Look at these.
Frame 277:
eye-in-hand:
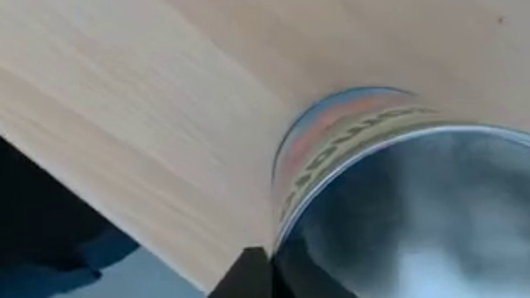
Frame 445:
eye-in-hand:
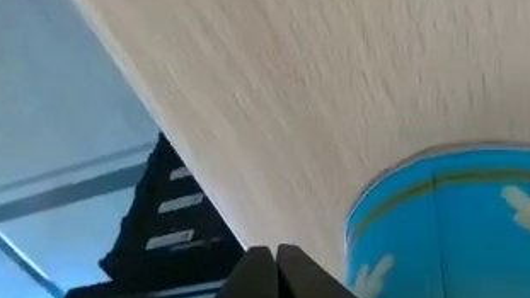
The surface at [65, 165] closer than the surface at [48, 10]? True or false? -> false
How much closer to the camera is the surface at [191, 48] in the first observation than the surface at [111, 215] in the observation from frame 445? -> 144.0 cm
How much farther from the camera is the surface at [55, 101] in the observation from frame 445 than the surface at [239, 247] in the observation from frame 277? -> 113.5 cm
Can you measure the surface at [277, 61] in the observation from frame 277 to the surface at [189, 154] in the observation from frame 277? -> 5.2 cm
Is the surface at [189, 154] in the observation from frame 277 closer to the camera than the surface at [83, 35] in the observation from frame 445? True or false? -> true
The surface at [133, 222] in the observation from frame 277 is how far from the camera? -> 23.2 cm
